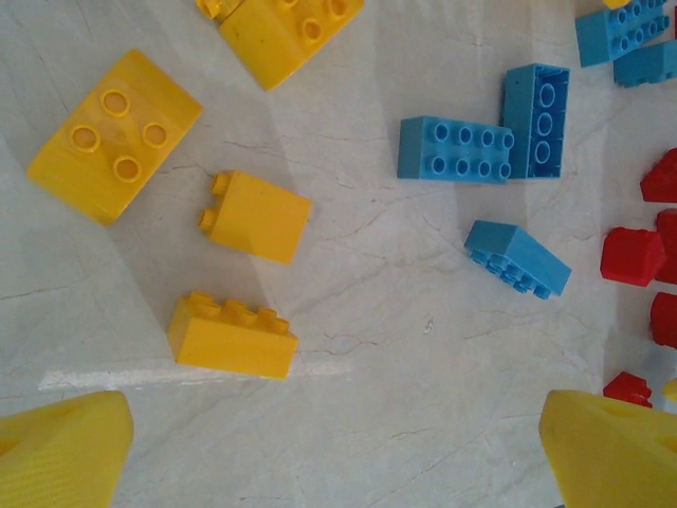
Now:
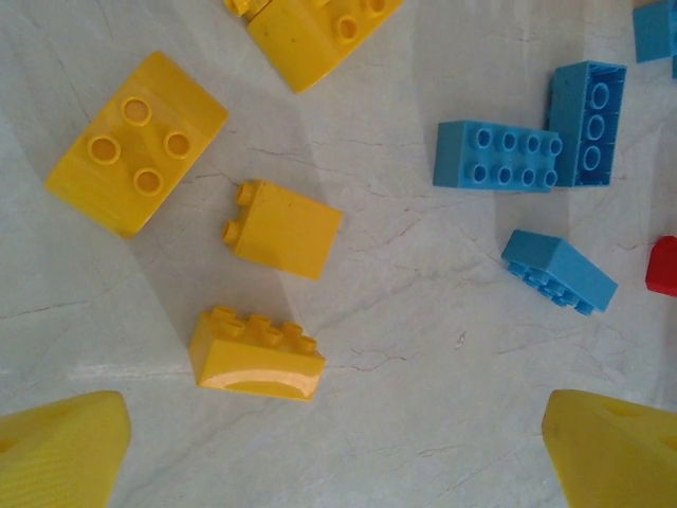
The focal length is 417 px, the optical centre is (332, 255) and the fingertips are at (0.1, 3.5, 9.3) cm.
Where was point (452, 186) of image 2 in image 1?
[414, 178]
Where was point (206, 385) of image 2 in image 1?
[185, 363]
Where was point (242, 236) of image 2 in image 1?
[217, 223]
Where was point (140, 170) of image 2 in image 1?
[119, 158]
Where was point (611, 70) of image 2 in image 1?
[557, 72]
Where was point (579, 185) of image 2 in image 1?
[532, 177]
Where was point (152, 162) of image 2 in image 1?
[131, 150]
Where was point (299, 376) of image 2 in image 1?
[274, 355]
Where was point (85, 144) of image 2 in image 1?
[66, 133]
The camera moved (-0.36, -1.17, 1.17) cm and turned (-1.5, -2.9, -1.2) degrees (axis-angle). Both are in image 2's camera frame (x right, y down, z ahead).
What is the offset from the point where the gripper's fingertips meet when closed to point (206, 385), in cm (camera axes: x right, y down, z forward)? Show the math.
Match in image 1: (185, 363)
Lens distortion: small
Corrected for the turn = (185, 363) rotated by (1.5, 2.9, 1.2) degrees = (207, 347)
Parallax in y = 347 - 385 = -38 px
Pixels from centre = 347 - 255 = 92 px
Depth = (focal length · move down - pixels from centre · move ahead) / parallax = (417 · (-1.17) - 92 · 1.17) / (-38) = (-487.89 - 107.64) / (-38) = -595.53 / (-38) = 15.7 cm
Right of the camera = (x - centre x) · depth / focal length = (206 - 332) · 15.7 / 417 = -4.7 cm
Down from the camera = (y - centre y) · depth / focal length = (385 - 255) · 15.7 / 417 = 4.9 cm
Offset = (right, down, depth) - fingertips = (-4.7, 4.9, 15.7) - (0.1, 3.5, 9.3) = (-4.8, 1.4, 6.4) cm
Would the fingertips close on that exact spot? no
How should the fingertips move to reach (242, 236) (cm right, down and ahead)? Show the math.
Match in image 1: (217, 223)
Lens distortion: small
Corrected for the turn = (217, 223) rotated by (1.5, 2.9, 1.2) degrees = (240, 210)
Parallax in y = 210 - 236 = -26 px
Pixels from centre = 210 - 255 = -45 px
Depth = (focal length · move down - pixels from centre · move ahead) / parallax = (417 · (-1.17) - (-45) · 1.17) / (-26) = (-487.89 - (-52.65)) / (-26) = -435.24 / (-26) = 16.7 cm
Right of the camera = (x - centre x) · depth / focal length = (242 - 332) · 16.7 / 417 = -3.6 cm
Down from the camera = (y - centre y) · depth / focal length = (236 - 255) · 16.7 / 417 = -0.8 cm
Offset = (right, down, depth) - fingertips = (-3.6, -0.8, 16.7) - (0.1, 3.5, 9.3) = (-3.7, -4.3, 7.4) cm
Would the fingertips close on that exact spot? no
